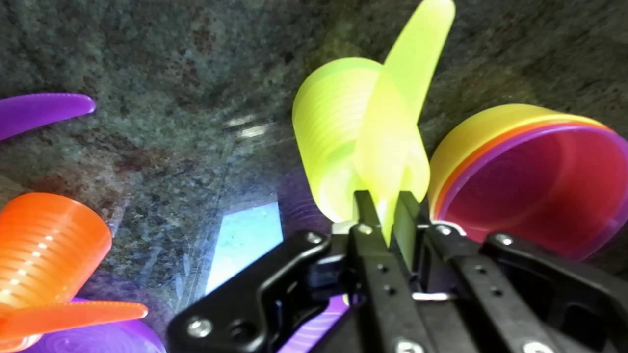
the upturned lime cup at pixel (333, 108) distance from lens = 7 inches
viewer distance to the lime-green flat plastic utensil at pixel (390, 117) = 6 inches
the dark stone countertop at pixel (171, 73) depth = 9 inches
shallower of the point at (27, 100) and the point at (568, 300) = the point at (568, 300)
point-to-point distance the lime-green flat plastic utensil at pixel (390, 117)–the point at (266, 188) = 6 inches
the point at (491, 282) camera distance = 4 inches
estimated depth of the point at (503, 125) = 8 inches
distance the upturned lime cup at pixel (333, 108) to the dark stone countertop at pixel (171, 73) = 4 inches
